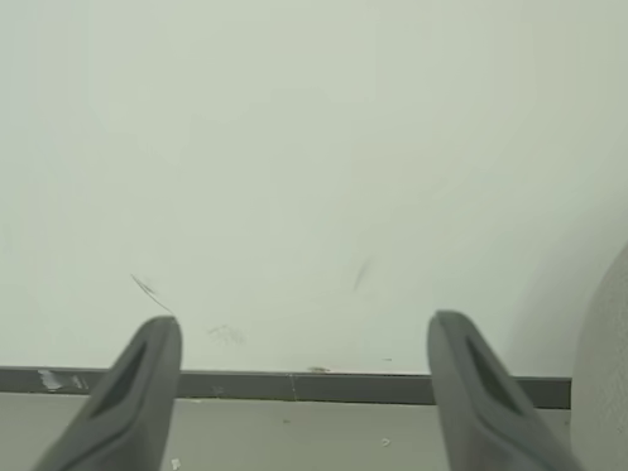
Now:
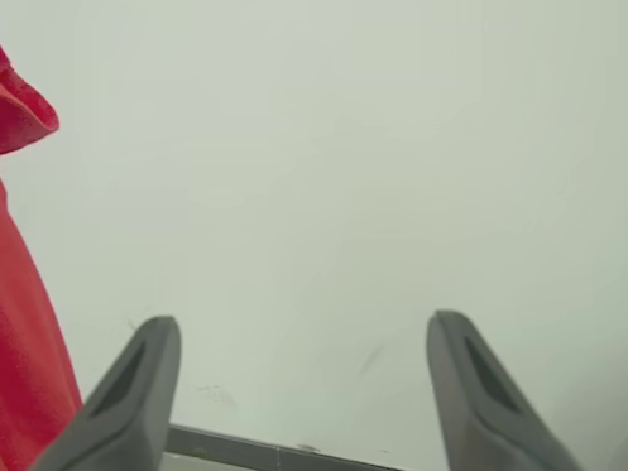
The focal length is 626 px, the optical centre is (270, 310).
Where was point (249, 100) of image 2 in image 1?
[213, 44]
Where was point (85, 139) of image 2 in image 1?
[67, 109]
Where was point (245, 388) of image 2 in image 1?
[251, 323]
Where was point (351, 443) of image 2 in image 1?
[356, 358]
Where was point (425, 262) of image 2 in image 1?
[395, 169]
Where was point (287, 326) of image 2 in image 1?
[280, 255]
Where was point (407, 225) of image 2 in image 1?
[374, 137]
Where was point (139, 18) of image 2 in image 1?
out of view
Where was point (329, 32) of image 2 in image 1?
out of view
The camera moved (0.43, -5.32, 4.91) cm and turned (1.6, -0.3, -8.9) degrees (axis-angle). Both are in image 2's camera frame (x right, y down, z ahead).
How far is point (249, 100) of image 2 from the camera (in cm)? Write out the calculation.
Match in image 1: (213, 44)
Lens distortion: small
With the camera's turn undone = (213, 44) rotated by (-1.6, 0.3, 8.9) degrees = (257, 59)
Shift in y = 59 - 100 = -41 px
Pixels from centre = 59 - 310 = -251 px
Depth = (focal length · move down - pixels from centre · move ahead) / shift = (626 · (-5.32) - (-251) · 4.91) / (-41) = (-3330.32 - (-1232.41)) / (-41) = -2097.91 / (-41) = 51.2 cm
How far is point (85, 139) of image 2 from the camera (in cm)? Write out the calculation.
Match in image 1: (67, 109)
Lens distortion: small
With the camera's turn undone = (67, 109) rotated by (-1.6, 0.3, 8.9) degrees = (104, 100)
Shift in y = 100 - 139 = -39 px
Pixels from centre = 100 - 310 = -210 px
Depth = (focal length · move down - pixels from centre · move ahead) / shift = (626 · (-5.32) - (-210) · 4.91) / (-39) = (-3330.32 - (-1031.1)) / (-39) = -2299.22 / (-39) = 59.0 cm
